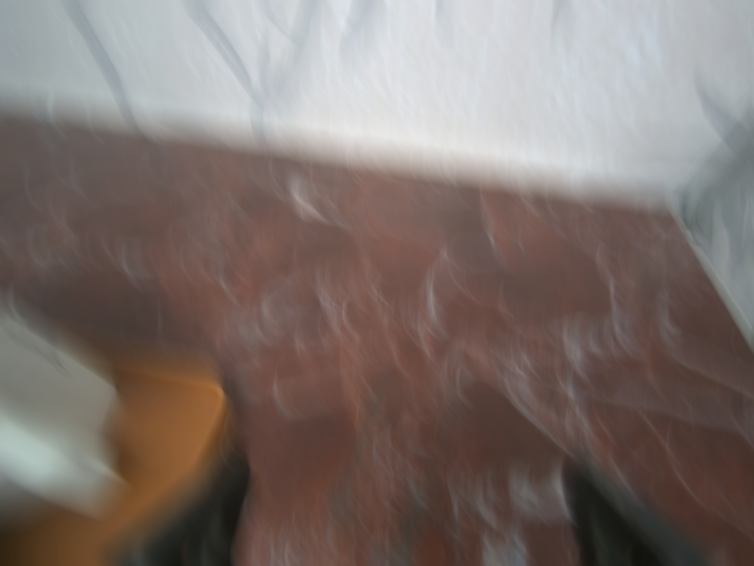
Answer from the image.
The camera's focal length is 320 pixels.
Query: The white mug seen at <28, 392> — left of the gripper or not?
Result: Yep.
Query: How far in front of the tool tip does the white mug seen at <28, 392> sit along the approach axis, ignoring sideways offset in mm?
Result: Approx. 59 mm.
